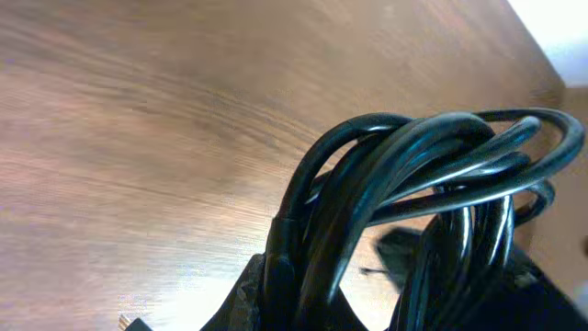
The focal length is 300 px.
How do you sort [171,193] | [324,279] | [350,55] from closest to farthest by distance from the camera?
[324,279], [171,193], [350,55]

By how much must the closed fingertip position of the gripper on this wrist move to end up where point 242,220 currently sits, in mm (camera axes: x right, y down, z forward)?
(-52, 21, 206)

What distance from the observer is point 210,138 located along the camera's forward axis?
0.274 meters

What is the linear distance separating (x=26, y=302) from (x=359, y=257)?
34.2 cm

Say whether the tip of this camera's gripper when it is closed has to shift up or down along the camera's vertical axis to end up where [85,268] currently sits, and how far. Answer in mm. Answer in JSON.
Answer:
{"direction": "down", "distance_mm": 46}

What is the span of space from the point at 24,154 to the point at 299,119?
231 millimetres

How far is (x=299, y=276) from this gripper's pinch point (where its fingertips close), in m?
0.019

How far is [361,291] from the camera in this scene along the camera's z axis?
1.366 ft

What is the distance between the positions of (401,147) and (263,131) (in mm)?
235

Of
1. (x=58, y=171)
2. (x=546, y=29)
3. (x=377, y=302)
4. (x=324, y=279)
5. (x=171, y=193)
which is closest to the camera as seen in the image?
(x=324, y=279)

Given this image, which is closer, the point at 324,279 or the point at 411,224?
the point at 324,279

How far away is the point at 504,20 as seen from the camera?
1.823 ft

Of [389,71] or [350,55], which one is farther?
[389,71]

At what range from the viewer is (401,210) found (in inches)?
3.44

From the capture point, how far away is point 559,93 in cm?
76.3

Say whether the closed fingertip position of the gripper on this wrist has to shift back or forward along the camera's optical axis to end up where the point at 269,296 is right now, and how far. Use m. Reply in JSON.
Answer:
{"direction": "back", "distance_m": 0.021}

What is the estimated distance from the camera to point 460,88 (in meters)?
0.497

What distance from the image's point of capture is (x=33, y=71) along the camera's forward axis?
20.1cm

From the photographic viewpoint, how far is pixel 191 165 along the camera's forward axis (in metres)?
0.267

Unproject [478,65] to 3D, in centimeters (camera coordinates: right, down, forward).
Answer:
(32.3, -17.6, 52.1)

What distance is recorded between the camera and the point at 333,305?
0.209 feet

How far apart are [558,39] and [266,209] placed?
73.9cm

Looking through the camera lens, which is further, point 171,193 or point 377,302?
point 377,302

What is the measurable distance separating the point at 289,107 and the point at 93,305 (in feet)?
0.812

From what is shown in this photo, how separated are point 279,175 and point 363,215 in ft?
0.823

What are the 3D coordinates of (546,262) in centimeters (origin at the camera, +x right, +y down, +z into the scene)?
(63.0, 24.2, 74.0)

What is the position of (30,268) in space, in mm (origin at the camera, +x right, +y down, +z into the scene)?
(-190, 74, 212)
